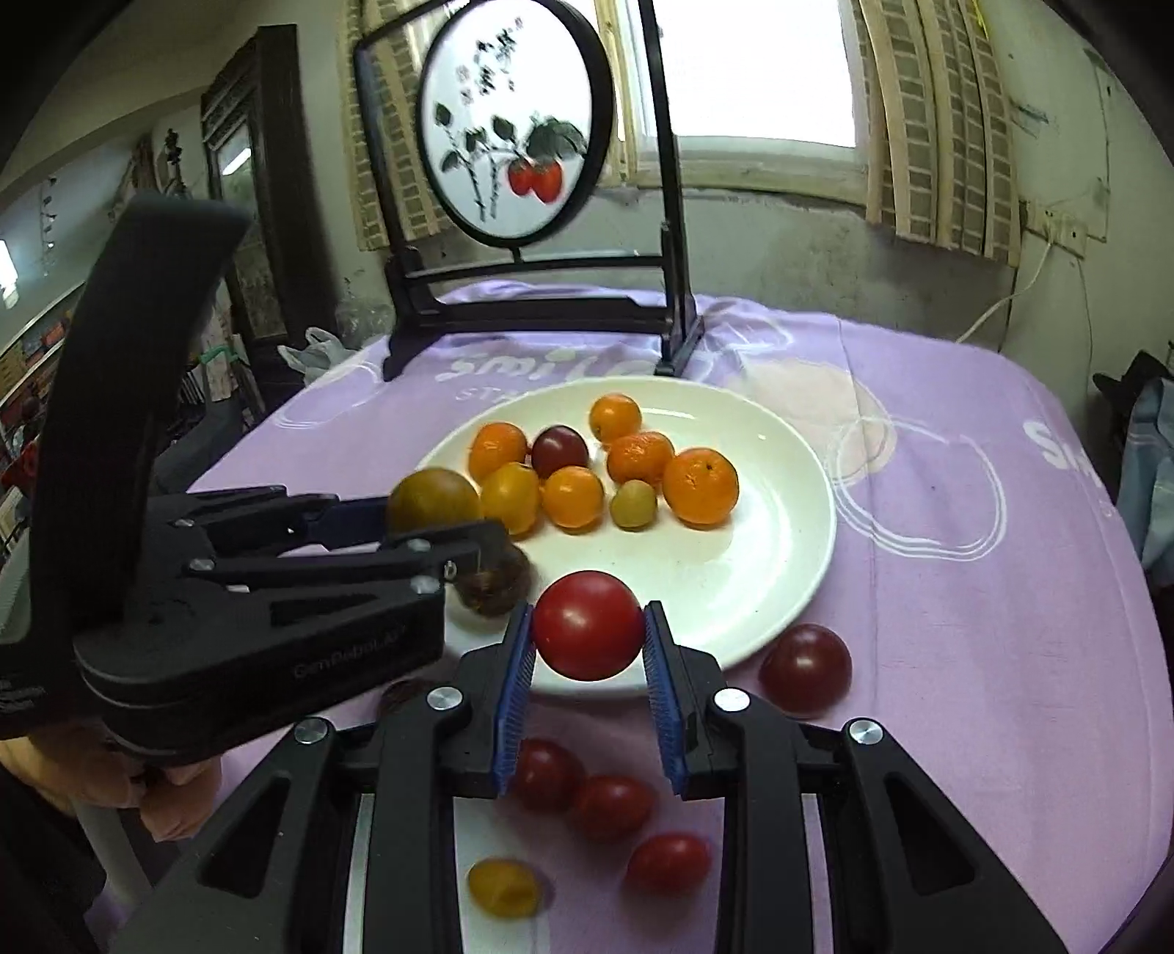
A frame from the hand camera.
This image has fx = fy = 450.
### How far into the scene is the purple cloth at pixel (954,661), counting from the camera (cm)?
16.2 cm.

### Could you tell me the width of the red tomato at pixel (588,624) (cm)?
2.8 cm.

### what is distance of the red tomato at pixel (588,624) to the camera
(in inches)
4.1 in.

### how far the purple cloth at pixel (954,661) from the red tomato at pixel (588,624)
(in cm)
20.1 cm.

